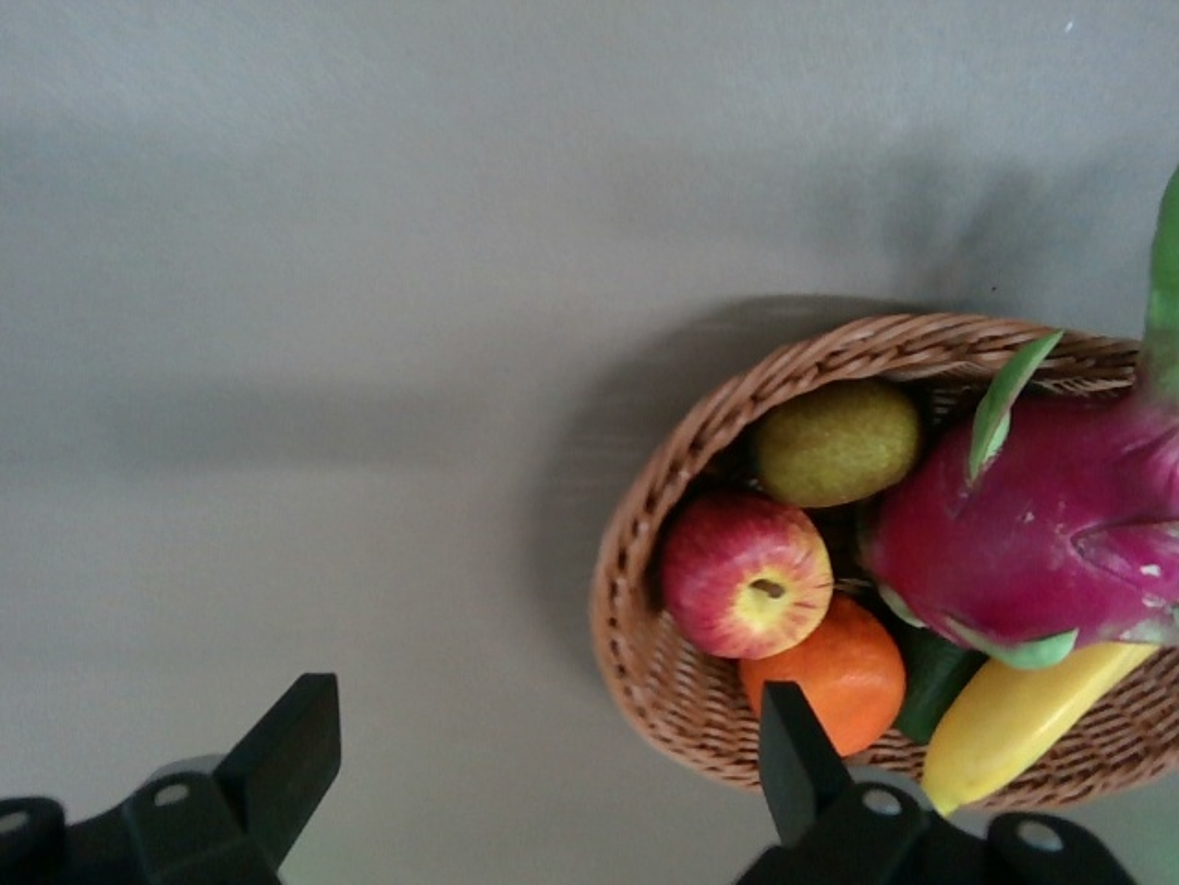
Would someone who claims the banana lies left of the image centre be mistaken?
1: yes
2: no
1
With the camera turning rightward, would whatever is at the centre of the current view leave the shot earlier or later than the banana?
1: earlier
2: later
1
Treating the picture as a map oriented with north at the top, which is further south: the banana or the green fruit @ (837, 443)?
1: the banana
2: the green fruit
1
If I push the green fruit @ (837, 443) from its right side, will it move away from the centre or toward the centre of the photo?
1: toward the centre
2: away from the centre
1
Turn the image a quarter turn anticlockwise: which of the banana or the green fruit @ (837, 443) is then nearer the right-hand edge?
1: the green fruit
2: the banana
2
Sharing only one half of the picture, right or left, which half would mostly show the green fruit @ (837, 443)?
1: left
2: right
2
